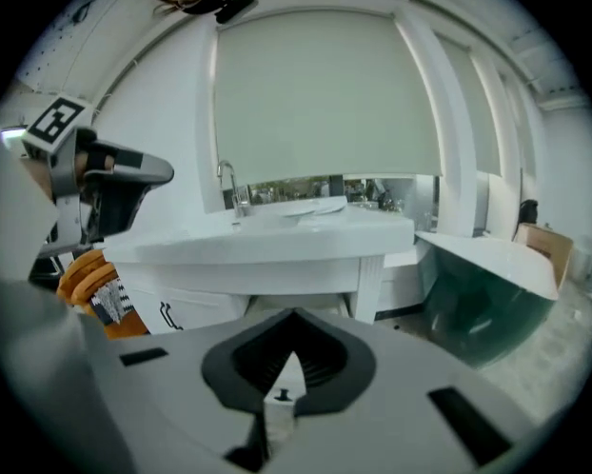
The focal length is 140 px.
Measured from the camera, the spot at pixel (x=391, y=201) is 118.1 cm away.
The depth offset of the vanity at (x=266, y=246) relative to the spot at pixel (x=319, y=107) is -45.0 cm.
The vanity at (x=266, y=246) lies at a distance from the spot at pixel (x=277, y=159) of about 74.8 cm.
